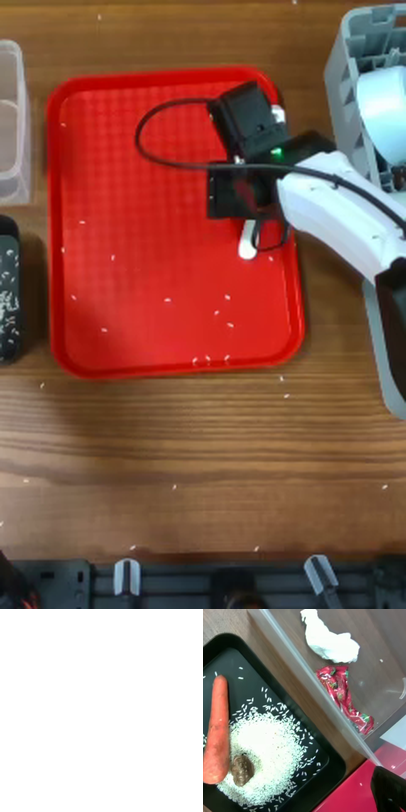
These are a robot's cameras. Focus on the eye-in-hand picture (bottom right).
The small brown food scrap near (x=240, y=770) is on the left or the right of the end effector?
Left
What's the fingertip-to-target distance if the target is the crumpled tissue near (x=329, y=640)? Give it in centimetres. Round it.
22 centimetres
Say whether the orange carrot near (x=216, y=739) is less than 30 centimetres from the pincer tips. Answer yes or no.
Yes
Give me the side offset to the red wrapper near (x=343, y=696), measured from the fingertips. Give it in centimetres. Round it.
Right by 10 centimetres
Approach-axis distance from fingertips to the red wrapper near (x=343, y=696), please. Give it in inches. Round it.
8 inches
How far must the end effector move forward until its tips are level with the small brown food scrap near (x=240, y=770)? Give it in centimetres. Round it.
13 centimetres
